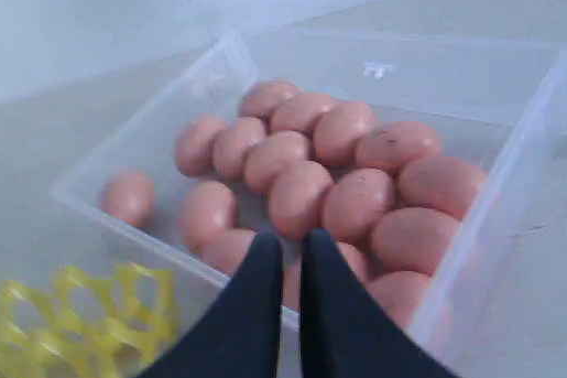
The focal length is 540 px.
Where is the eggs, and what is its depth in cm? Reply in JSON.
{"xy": [301, 197], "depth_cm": 35.5}
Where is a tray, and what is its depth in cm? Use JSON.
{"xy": [54, 330], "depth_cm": 35.2}
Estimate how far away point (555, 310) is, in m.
0.282
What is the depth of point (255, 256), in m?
0.101
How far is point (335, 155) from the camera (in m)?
0.395
